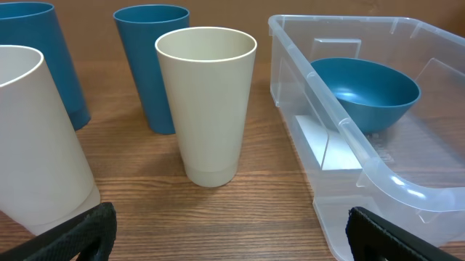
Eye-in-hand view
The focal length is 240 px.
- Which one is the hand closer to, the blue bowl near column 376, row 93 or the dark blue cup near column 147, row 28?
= dark blue cup
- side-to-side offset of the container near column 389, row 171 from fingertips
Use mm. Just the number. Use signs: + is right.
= 97
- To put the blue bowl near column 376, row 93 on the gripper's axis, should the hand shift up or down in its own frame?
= down
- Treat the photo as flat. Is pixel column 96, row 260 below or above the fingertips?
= below
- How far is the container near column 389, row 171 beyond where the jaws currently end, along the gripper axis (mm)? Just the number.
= 48
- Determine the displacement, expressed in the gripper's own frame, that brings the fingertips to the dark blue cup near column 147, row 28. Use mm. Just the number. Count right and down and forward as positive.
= (-94, -60, 208)
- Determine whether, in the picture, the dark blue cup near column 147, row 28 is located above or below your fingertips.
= above
